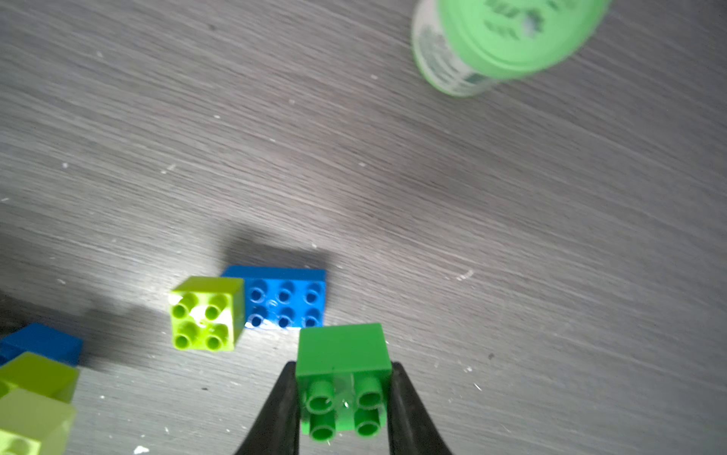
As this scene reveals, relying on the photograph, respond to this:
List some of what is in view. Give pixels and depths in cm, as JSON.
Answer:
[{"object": "dark green brick", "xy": [342, 350], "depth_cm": 8.8}]

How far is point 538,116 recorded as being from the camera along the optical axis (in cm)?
15.8

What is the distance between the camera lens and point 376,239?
169 millimetres

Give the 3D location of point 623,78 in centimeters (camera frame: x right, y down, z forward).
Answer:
(16.7, -8.6, 15.6)

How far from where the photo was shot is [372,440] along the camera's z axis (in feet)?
0.66

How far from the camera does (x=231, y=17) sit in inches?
5.50

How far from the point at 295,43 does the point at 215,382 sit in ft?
0.71

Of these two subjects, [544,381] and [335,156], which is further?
[544,381]

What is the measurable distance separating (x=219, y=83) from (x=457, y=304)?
201 mm

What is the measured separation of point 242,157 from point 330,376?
0.13 m

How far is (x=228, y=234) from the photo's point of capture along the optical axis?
164 millimetres

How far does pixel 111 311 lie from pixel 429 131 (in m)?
0.24

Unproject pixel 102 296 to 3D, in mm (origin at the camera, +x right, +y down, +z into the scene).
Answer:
(-165, 41, 168)

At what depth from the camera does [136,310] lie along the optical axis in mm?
172

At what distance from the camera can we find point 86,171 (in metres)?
0.15

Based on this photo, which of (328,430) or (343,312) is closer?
(328,430)

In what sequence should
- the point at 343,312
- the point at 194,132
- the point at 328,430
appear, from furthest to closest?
1. the point at 343,312
2. the point at 194,132
3. the point at 328,430

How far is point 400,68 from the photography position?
0.15 metres
